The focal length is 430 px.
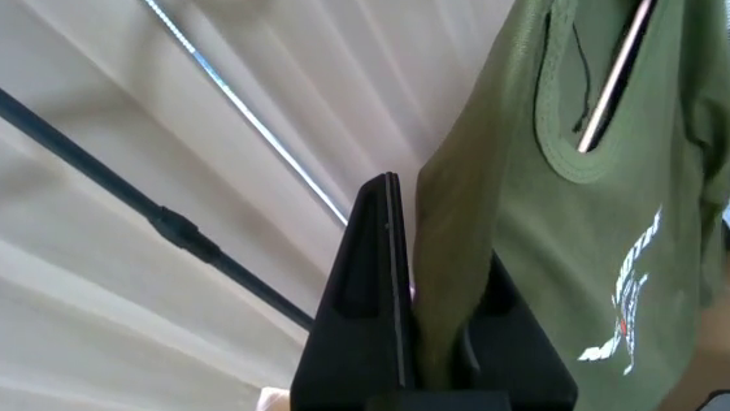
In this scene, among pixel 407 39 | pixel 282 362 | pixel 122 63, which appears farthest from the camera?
pixel 282 362

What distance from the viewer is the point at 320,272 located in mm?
1006

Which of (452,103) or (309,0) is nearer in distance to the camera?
(309,0)

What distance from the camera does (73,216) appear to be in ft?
2.117

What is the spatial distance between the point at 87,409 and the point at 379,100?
832mm

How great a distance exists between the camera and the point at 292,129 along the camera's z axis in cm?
71.1

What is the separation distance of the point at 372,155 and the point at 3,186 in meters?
0.578

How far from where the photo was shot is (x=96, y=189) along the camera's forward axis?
655 millimetres

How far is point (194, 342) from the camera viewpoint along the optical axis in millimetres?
896

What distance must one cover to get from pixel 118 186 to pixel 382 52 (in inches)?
19.56

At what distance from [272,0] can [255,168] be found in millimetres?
266

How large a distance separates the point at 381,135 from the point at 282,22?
0.975 feet

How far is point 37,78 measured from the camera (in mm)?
521

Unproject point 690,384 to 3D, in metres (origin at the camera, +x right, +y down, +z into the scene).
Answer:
(0.653, 0.359, 0.832)

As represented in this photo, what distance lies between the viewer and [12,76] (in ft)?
1.657

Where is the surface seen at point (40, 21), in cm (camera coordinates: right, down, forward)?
(-38.0, -21.6, 50.5)

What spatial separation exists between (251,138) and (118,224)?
25.9cm

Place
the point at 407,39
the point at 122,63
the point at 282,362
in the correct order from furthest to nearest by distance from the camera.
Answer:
the point at 282,362 → the point at 407,39 → the point at 122,63

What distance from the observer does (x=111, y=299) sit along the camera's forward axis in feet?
2.397

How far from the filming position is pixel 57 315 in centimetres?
72.7

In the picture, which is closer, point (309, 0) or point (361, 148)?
point (309, 0)

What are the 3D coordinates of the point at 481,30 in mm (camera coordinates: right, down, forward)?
(229, -346, 835)

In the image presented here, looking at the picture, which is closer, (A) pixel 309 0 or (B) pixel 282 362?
(A) pixel 309 0
